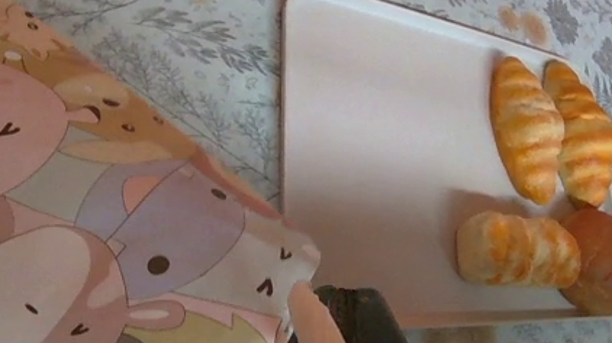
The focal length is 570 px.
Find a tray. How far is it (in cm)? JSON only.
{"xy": [389, 155], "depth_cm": 46.3}
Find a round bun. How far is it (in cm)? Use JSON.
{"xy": [609, 278], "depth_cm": 49.3}
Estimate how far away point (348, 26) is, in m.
0.481
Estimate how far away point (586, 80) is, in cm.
64.9
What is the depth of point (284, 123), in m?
0.417
